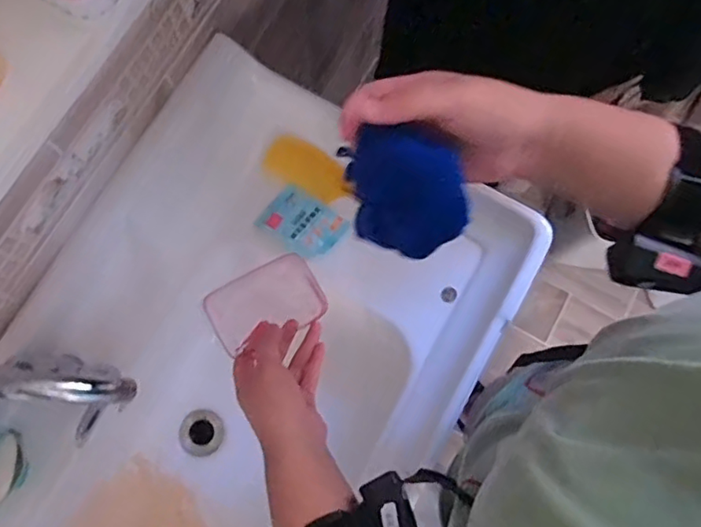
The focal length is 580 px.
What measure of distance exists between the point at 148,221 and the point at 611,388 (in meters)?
0.599

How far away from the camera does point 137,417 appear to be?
776 mm

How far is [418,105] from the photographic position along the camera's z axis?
0.371 meters

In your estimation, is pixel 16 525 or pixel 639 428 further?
pixel 16 525

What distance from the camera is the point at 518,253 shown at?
749 millimetres

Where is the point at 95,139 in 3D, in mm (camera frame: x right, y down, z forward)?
(-267, -130, 607)

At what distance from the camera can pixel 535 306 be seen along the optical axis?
1.526 metres

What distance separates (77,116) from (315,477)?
0.405m

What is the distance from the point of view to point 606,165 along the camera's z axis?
1.309 feet

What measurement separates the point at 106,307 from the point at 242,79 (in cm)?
33.8

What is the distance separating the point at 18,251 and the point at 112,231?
0.482 feet

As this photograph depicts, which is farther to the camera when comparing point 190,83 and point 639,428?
point 190,83

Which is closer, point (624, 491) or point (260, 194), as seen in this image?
point (624, 491)

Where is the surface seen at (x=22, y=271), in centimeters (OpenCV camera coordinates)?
(-34.6, 0.8, 61.1)

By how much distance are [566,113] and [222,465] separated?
2.087 feet

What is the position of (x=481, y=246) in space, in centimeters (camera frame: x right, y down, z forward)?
(16.8, -2.1, 74.9)

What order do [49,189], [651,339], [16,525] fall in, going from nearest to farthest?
1. [651,339]
2. [49,189]
3. [16,525]

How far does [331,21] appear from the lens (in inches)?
38.32

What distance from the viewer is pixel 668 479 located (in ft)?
0.895

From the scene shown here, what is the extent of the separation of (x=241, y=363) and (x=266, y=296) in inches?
2.90

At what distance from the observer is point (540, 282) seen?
1.538m

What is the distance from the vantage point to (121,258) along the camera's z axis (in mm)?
741

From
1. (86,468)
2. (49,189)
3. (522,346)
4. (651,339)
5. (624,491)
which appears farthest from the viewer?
(522,346)
